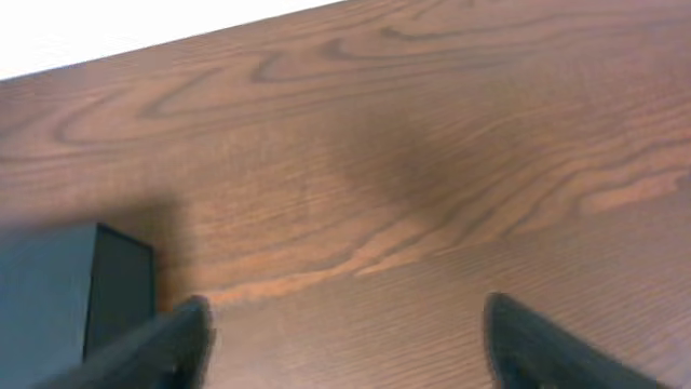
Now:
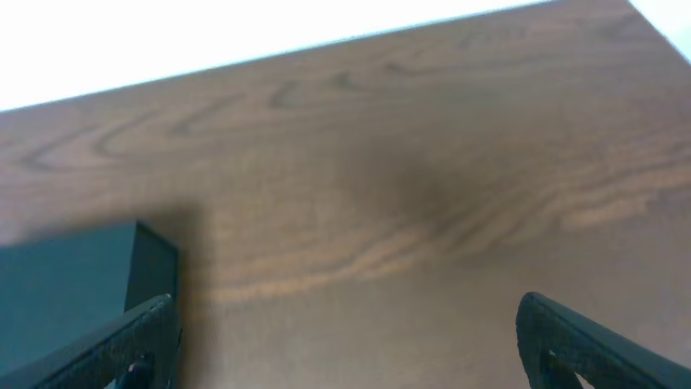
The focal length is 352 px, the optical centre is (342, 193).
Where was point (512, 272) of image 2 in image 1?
[528, 263]
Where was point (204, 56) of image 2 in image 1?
[174, 25]
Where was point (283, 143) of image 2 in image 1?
[267, 122]
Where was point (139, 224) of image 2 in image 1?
[101, 226]
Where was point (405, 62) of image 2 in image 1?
[402, 26]
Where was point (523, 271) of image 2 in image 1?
[540, 262]
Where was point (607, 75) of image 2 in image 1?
[630, 35]
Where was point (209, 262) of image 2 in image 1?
[189, 261]
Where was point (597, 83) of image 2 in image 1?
[619, 46]
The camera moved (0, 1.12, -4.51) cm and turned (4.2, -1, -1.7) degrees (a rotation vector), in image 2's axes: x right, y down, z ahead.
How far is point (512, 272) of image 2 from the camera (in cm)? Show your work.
Same point in image 1: (528, 263)
Lens distortion: small
Without the rotation = (528, 263) rotated by (-4.2, 1, 1.7) degrees = (537, 297)
Shift in x = 537 - 512 = 25 px
Pixels from centre = 537 - 342 = 195 px
Depth = (focal length * move right - pixels from centre * move ahead) / shift = (352 * 0 - 195 * (-4.51)) / 25 = (0 - (-879.45)) / 25 = 879.45 / 25 = 35.2 cm
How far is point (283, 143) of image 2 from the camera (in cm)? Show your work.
Same point in image 1: (267, 122)
Lens distortion: small
Without the rotation = (267, 122) rotated by (-4.2, 1, 1.7) degrees = (276, 147)
Shift in x = 276 - 283 = -7 px, too small to triangulate
Depth by eye: about 44.4 cm
